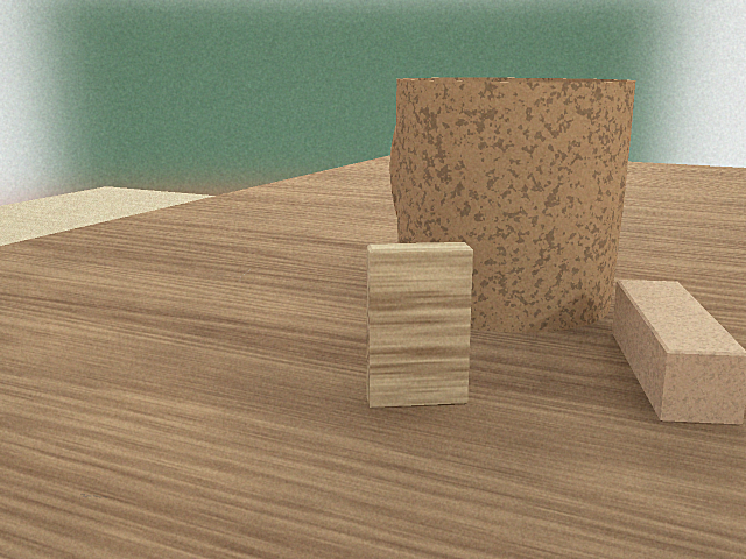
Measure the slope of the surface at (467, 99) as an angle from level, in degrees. 90
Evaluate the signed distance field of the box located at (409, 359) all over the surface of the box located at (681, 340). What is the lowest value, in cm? 6
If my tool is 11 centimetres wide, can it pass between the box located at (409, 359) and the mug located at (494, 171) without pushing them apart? No
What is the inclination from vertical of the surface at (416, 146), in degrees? 1
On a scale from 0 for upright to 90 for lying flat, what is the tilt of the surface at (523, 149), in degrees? 1
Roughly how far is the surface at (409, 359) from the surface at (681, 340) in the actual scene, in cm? 8
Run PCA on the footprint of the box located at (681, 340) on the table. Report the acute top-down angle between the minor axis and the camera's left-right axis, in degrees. 6
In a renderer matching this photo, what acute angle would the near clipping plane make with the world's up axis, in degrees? 15
